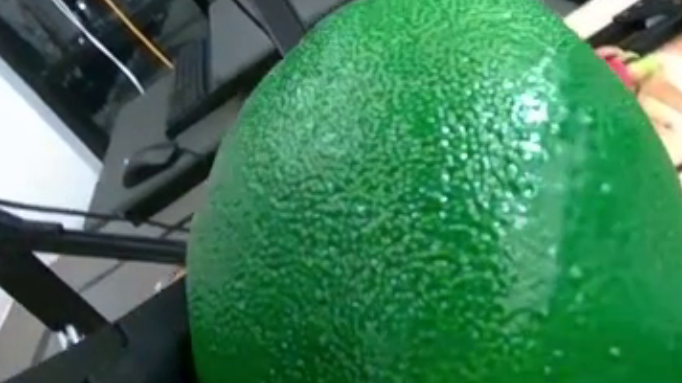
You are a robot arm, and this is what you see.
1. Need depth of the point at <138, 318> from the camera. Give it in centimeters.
7.6
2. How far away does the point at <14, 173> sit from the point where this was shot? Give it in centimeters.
327.1
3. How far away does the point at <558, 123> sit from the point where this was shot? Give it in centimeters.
6.4
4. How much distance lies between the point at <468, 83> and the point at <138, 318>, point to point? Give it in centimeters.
4.7
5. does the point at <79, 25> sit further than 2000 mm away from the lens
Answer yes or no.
yes
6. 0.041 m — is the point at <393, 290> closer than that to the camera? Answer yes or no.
no
